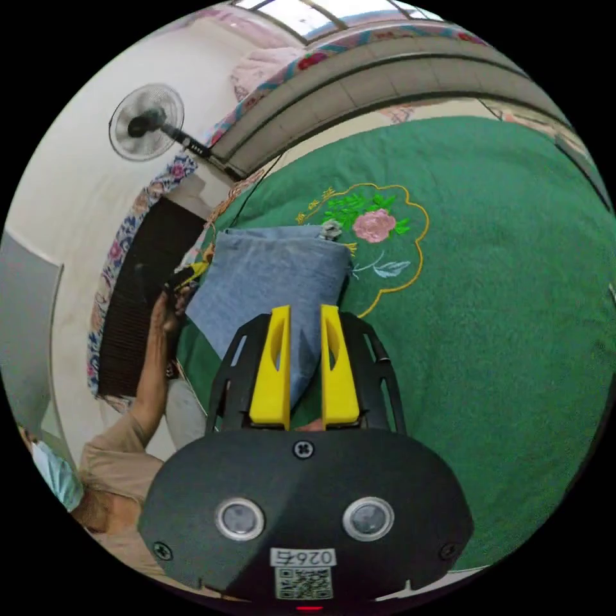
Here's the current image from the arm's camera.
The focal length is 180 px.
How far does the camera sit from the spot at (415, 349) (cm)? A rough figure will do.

21 centimeters.

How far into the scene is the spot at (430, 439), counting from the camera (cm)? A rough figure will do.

16 centimeters.

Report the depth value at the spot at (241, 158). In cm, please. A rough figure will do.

128 centimeters.

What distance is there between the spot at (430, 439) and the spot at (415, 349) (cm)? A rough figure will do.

12 centimeters.

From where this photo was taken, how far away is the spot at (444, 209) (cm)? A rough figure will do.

22 centimeters.

